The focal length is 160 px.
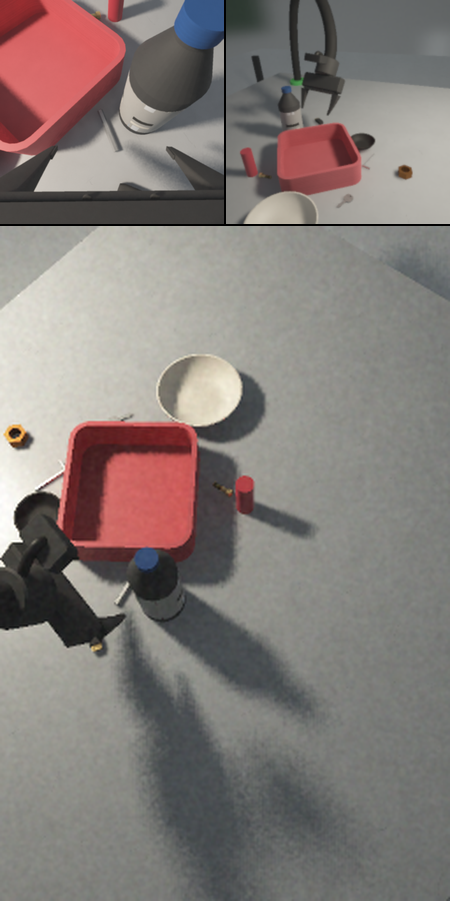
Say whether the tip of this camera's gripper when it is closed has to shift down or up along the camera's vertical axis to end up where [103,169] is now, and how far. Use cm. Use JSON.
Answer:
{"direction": "down", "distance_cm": 4.3}

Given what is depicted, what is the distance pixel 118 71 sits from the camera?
23.0 centimetres

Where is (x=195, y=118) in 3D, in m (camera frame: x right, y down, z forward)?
(0.130, 0.010, 0.251)

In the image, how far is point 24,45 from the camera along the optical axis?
275 millimetres

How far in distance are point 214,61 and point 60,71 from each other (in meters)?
0.268

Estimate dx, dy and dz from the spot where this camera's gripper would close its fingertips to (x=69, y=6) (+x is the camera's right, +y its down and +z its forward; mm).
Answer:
(-64, -190, 83)

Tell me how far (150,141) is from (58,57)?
20.1 cm

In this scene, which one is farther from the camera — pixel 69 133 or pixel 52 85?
pixel 52 85

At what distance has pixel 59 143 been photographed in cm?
22.9

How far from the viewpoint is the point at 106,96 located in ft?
0.839

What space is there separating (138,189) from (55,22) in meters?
0.307

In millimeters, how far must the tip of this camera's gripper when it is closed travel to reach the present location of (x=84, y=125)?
93

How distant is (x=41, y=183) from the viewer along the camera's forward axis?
211 millimetres

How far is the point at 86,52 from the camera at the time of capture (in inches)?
10.90

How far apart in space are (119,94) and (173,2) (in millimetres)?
238

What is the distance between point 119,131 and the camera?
0.783 feet

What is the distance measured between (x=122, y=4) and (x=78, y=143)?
24.3 cm

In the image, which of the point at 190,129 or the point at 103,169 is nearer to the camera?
the point at 103,169

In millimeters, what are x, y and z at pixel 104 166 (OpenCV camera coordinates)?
(-11, 75, 222)

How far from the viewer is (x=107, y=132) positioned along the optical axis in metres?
0.230

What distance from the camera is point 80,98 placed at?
19.0cm

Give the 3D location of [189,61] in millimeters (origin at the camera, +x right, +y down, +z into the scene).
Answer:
(49, -32, 103)

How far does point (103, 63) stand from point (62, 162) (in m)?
0.166

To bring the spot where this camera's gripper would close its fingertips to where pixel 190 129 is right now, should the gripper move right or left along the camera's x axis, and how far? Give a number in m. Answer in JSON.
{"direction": "right", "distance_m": 0.118}
